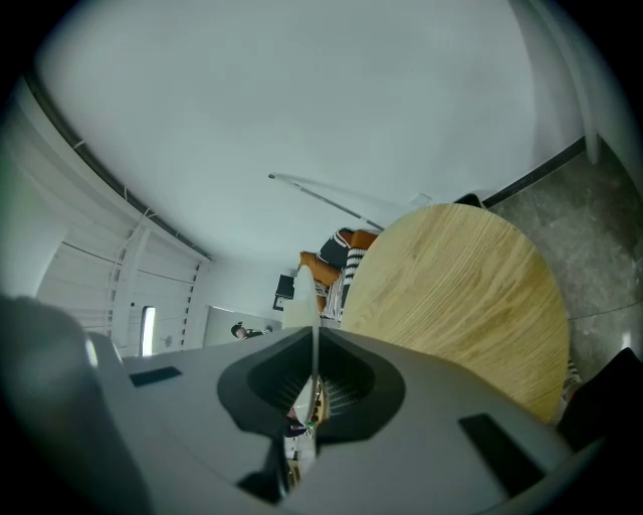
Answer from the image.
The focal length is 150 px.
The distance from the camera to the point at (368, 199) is 76.6cm.
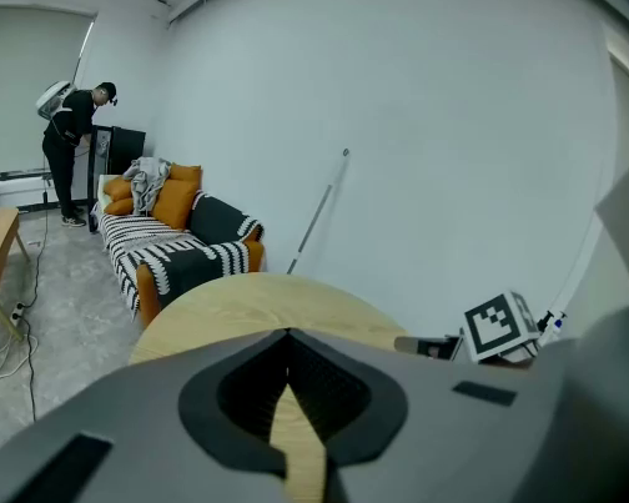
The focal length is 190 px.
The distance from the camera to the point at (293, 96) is 80.3cm.
